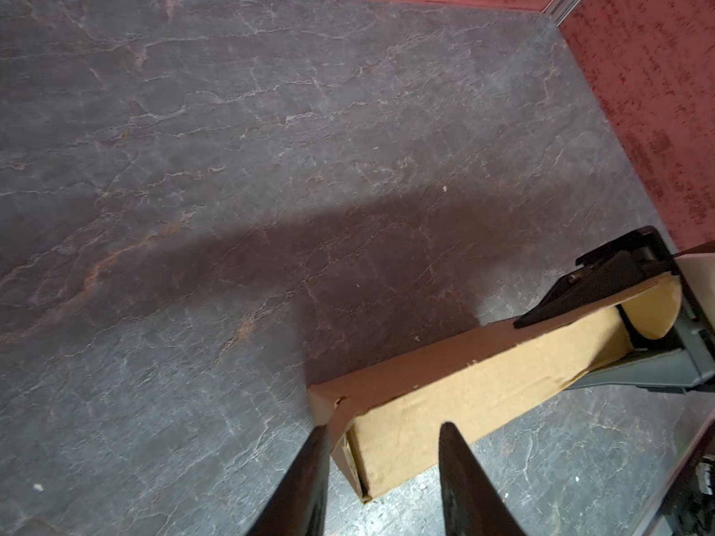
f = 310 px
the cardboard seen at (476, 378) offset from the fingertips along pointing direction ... 0.054 meters
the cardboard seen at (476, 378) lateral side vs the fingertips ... right
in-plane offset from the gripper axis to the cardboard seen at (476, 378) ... right 0.048 meters / down 0.030 meters
